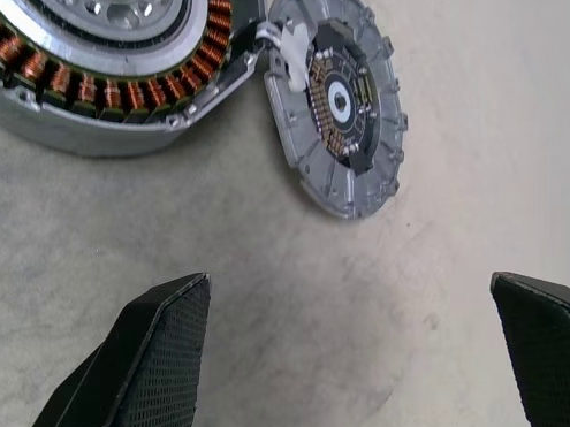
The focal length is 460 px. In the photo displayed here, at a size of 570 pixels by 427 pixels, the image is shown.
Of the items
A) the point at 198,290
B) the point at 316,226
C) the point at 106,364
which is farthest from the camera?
the point at 316,226

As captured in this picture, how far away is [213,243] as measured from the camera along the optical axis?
14.2 cm

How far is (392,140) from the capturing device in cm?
19.3

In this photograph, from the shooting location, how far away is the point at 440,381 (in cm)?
19.7

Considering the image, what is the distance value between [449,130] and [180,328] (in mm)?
194

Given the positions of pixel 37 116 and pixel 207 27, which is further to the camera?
pixel 207 27

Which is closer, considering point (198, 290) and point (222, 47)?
point (198, 290)

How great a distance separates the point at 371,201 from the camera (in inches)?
6.81

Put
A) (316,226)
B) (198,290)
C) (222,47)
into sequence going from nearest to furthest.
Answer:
(198,290) → (222,47) → (316,226)

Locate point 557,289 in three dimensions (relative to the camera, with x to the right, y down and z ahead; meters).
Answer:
(0.049, 0.014, 0.080)

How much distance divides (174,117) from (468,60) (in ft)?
0.651

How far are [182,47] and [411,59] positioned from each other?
0.135 meters

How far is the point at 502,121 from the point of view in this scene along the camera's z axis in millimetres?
269

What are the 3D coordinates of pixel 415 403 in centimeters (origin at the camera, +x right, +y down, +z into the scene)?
(5.5, 8.0, 18.5)

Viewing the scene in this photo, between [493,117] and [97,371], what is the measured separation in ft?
0.850

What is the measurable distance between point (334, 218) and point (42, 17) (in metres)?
0.111

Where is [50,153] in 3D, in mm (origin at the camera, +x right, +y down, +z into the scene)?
(-60, -15, 120)

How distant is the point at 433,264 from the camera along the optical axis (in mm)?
207

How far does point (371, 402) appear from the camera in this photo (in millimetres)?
171

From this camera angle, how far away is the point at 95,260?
12.1 centimetres

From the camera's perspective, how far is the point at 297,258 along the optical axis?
0.161m

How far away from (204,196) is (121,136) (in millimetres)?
34

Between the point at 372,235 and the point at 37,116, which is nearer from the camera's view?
the point at 37,116
